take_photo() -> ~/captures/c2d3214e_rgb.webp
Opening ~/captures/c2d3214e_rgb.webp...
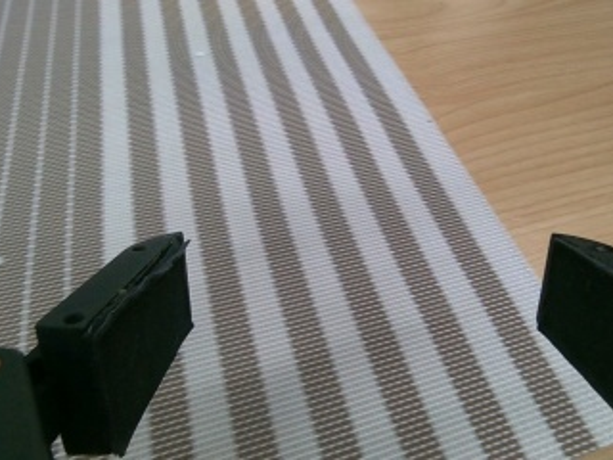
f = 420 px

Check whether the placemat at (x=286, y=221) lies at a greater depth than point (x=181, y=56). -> no
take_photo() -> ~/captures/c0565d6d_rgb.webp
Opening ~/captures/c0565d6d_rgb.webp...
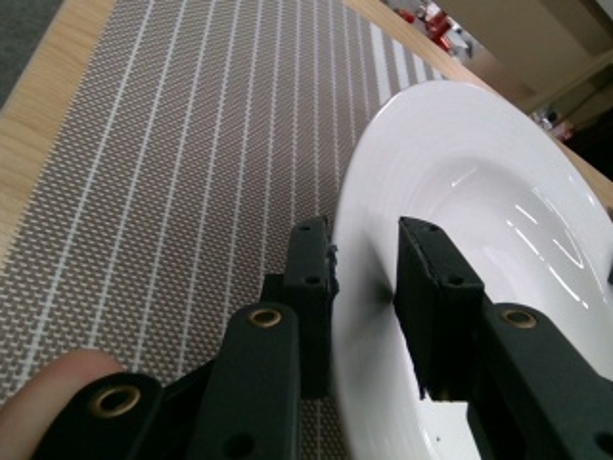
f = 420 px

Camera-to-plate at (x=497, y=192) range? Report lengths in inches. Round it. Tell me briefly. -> Estimated at 7 in.
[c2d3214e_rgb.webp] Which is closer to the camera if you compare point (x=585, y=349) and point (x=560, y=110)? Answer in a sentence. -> Point (x=585, y=349) is the nearer one.
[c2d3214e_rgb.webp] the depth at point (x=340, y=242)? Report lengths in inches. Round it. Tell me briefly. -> About 6 in.
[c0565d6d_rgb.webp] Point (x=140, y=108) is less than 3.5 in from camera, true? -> no
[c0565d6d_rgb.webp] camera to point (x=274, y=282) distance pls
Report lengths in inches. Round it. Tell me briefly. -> Depth: 3 in.
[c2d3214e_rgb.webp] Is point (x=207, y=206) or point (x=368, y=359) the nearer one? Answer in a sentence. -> Pretty sure it's point (x=368, y=359).
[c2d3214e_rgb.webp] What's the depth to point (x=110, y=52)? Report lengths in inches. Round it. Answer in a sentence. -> I'd estimate 9 in.
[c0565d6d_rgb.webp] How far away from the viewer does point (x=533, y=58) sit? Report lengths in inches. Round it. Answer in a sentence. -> The depth is 70 in.
